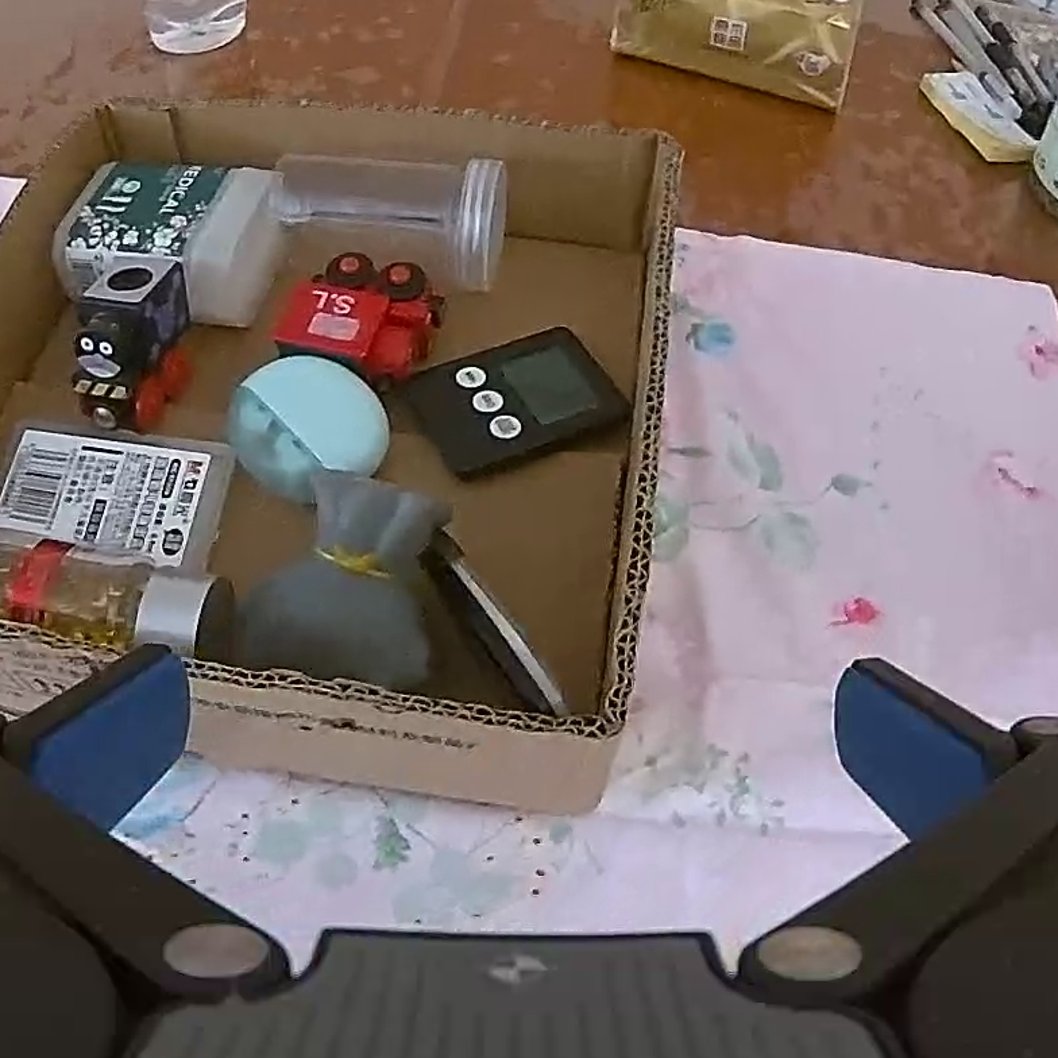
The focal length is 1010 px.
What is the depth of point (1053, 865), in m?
0.069
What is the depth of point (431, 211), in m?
0.377
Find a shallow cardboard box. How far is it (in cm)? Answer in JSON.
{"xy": [645, 367], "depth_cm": 31.4}
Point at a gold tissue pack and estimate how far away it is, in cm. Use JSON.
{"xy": [740, 23], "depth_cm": 49.2}
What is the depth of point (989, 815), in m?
0.071
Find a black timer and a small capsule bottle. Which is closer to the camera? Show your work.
Black timer: at (524, 397), depth ≈ 35.4 cm
Small capsule bottle: at (85, 590), depth ≈ 27.3 cm
Depths: 27.3 < 35.4
Answer: small capsule bottle
